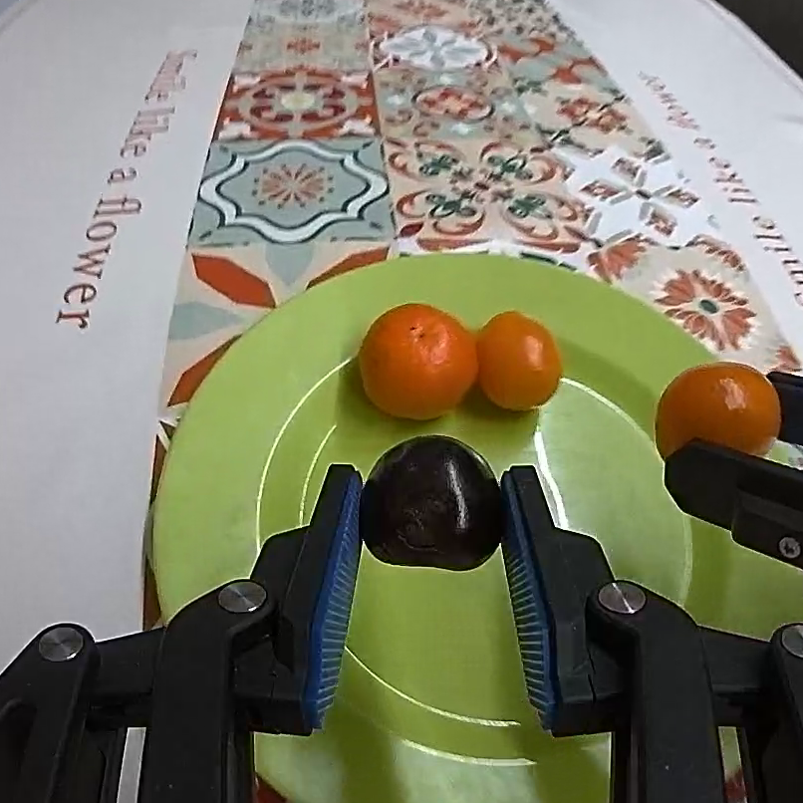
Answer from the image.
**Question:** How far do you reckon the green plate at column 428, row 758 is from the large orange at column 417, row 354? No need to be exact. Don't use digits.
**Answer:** one hundred twenty-four millimetres

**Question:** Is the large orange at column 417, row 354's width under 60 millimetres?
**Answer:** yes

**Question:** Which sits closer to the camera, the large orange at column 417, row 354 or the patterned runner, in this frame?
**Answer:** the large orange

